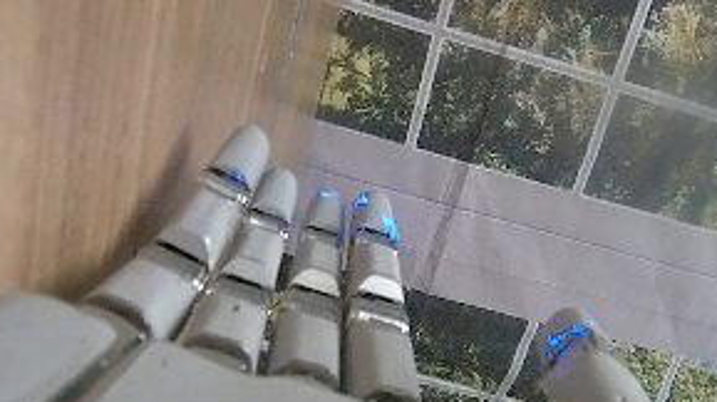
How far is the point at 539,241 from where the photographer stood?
2.079 feet

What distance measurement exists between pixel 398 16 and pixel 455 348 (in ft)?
1.201

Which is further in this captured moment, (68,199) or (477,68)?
(477,68)

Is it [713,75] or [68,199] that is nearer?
[68,199]

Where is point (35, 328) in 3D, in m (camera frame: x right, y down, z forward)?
(-0.041, 0.015, 0.072)

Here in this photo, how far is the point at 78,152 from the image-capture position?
12.0 centimetres

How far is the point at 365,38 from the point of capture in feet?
1.934

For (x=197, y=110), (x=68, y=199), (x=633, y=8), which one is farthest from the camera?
(x=633, y=8)

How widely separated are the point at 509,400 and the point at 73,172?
678mm

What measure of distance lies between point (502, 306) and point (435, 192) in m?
0.156

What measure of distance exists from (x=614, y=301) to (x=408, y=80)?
0.348m

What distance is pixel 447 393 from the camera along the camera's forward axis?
70.0 cm

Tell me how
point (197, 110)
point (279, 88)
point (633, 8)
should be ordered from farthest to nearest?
1. point (633, 8)
2. point (279, 88)
3. point (197, 110)

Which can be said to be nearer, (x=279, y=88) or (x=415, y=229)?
(x=279, y=88)

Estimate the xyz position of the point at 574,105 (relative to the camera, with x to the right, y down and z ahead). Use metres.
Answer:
(0.235, -0.094, 0.597)

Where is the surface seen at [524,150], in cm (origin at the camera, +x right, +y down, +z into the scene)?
(18.5, -5.0, 60.9)

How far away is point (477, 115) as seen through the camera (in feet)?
1.979

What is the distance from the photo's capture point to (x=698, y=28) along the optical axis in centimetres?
57.2

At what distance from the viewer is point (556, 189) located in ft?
2.030

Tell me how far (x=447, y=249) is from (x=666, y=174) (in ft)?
0.841

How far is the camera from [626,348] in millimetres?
664

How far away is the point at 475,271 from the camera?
64.5cm
